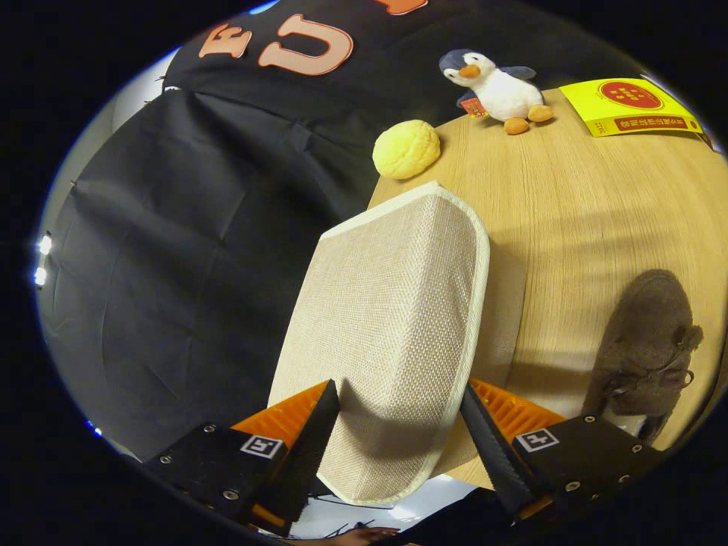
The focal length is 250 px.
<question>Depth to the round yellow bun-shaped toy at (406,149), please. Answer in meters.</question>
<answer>0.442 m</answer>
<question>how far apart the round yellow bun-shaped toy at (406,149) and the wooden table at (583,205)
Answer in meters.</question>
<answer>0.356 m</answer>
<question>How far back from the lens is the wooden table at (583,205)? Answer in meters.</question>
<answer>0.200 m</answer>
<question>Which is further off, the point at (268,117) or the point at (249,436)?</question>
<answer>The point at (268,117)</answer>
